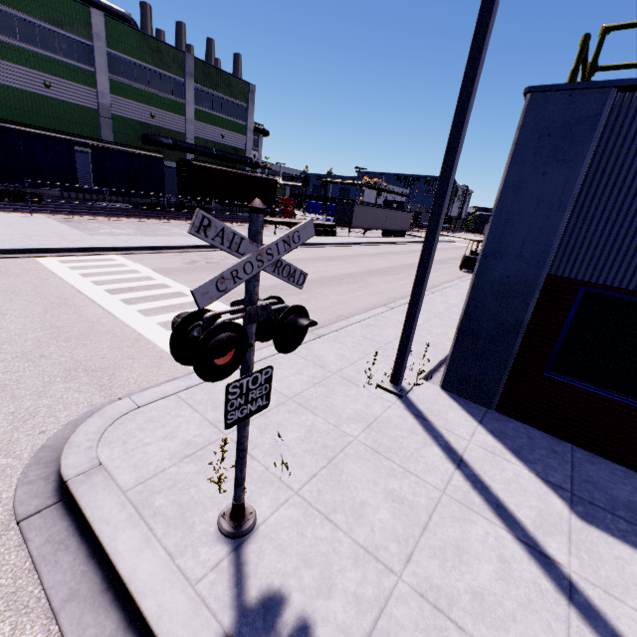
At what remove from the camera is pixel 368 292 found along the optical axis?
537 inches

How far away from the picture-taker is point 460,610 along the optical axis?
268cm

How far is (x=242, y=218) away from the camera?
37.0 m

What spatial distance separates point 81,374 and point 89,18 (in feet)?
114

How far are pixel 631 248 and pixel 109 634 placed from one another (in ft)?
22.9

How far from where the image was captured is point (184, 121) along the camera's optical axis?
3316 centimetres

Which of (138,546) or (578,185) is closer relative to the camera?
(138,546)

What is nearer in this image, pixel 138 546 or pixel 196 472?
pixel 138 546

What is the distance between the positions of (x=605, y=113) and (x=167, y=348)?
8067 mm

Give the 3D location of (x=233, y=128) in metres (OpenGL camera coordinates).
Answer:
(-10.05, 22.40, -37.62)

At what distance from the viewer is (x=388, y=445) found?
14.6 ft

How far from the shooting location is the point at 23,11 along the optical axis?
22.5m

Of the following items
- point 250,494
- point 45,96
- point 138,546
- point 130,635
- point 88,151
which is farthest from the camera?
point 88,151

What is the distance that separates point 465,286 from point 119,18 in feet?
118

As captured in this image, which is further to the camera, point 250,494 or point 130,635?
point 250,494

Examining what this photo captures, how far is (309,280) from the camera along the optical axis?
14.2 meters

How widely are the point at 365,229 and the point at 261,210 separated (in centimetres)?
3814

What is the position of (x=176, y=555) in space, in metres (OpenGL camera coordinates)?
(-1.24, -2.07, -2.78)

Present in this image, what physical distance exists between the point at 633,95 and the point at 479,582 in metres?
5.95

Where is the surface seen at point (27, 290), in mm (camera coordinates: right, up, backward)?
(-7991, 779, -8742)

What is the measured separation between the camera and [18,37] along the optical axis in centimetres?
2280

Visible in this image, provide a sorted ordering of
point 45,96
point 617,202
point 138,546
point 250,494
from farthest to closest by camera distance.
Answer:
1. point 45,96
2. point 617,202
3. point 250,494
4. point 138,546

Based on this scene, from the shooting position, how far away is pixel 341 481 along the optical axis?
148 inches
